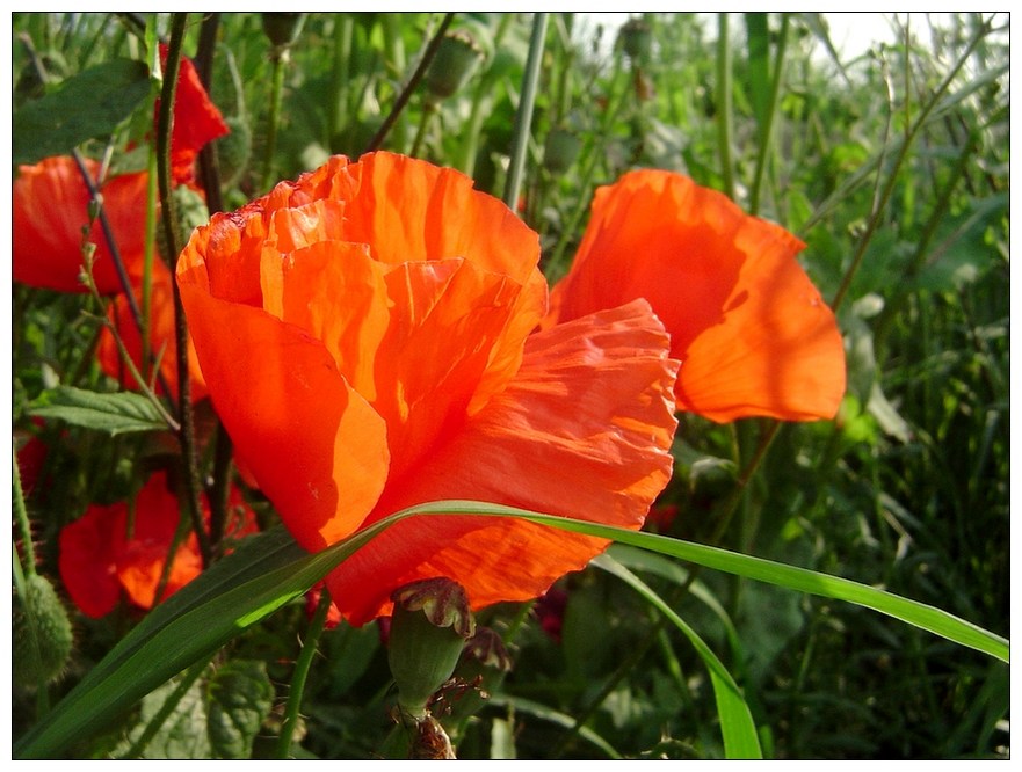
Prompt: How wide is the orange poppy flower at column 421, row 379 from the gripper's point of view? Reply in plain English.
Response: I'd say 7.0 cm.

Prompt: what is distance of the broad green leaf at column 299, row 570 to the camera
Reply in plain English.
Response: Maybe 21.3 cm.

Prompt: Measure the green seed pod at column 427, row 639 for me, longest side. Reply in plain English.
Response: I'd guess 1.9 cm.

